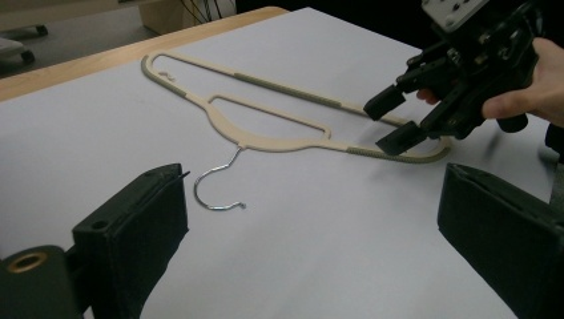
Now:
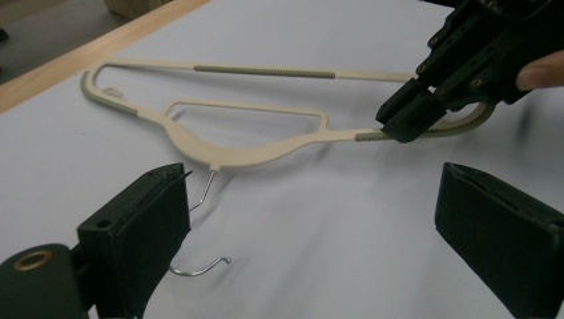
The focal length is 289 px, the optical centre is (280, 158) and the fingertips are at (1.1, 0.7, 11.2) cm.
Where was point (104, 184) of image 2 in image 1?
[155, 139]
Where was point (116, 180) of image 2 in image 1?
[165, 138]
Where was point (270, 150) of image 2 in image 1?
[284, 144]
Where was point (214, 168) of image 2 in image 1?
[241, 145]
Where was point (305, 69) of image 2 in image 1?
[320, 92]
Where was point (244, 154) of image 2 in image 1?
[264, 141]
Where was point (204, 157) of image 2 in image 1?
[234, 136]
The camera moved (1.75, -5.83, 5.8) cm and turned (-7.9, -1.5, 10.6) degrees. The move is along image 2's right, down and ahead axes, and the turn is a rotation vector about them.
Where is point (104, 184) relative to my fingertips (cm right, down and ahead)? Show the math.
Match in image 1: (155, 139)
Lens distortion: small
With the camera's turn undone = (155, 139) rotated by (7.9, 1.5, -10.6) degrees = (157, 122)
Parallax in y = 122 - 184 = -62 px
Pixels from centre = 122 - 158 = -36 px
Depth = (focal length × move down - pixels from centre × move ahead) / parallax = (289 × (-5.83) - (-36) × 5.8) / (-62) = (-1684.87 - (-208.8)) / (-62) = -1476.07 / (-62) = 23.8 cm
Right of the camera ≈ -14.7 cm
Down from the camera ≈ 2.1 cm
From the fingertips = (right, down, depth) - fingertips = (-14.7, 2.1, 23.8) - (1.1, 0.7, 11.2) = (-15.8, 1.4, 12.6) cm
Between the fingers? no
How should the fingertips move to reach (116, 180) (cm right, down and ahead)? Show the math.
Match in image 1: (165, 138)
Lens distortion: small
With the camera's turn undone = (165, 138) rotated by (7.9, 1.5, -10.6) degrees = (167, 119)
Parallax in y = 119 - 180 = -61 px
Pixels from centre = 119 - 158 = -39 px
Depth = (focal length × move down - pixels from centre × move ahead) / parallax = (289 × (-5.83) - (-39) × 5.8) / (-61) = (-1684.87 - (-226.2)) / (-61) = -1458.67 / (-61) = 23.9 cm
Right of the camera ≈ -13.8 cm
Down from the camera ≈ 1.8 cm
From the fingertips = (right, down, depth) - fingertips = (-13.8, 1.8, 23.9) - (1.1, 0.7, 11.2) = (-14.9, 1.1, 12.7) cm
Between the fingers? no
